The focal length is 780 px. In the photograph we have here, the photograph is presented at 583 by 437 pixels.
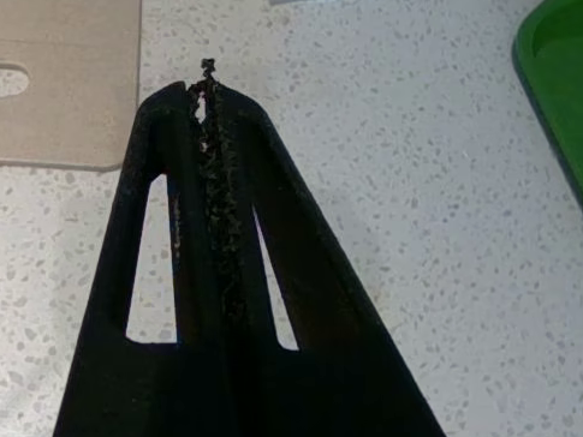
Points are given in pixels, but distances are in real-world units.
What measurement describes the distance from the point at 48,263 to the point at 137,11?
0.452 ft

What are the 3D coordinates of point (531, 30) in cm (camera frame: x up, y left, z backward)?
(10.2, -12.6, -44.3)

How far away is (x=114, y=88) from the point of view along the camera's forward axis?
1.165 ft

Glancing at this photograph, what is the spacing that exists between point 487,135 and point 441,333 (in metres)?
0.115

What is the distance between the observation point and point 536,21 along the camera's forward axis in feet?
1.459

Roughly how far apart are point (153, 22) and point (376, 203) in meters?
0.141

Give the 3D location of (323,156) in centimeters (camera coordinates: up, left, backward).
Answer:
(3.0, -1.4, -38.6)

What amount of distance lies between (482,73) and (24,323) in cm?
27.5

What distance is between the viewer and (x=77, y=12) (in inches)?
14.29

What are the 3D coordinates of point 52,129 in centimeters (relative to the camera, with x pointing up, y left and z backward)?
(4.0, 10.9, -33.9)

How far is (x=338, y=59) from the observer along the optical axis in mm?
409

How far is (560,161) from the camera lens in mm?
433

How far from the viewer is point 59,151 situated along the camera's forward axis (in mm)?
337

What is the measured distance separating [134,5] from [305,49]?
0.092 m

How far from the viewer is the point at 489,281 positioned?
1.270 ft

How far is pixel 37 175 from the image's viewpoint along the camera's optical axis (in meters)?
0.332

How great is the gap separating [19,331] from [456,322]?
0.192 metres

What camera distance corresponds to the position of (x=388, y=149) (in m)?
0.400
